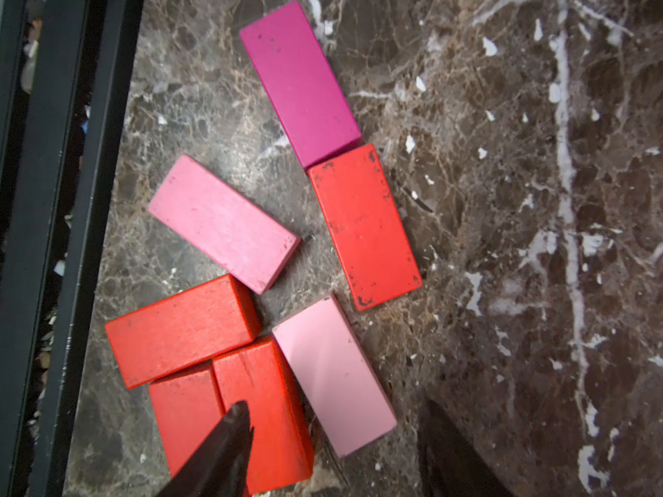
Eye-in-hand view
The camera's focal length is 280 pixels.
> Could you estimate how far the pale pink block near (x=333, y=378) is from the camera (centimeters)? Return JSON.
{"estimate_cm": 12.2}
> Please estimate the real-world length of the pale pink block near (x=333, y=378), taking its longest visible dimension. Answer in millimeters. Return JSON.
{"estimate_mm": 61}
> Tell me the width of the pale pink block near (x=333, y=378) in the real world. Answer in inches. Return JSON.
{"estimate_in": 1.2}
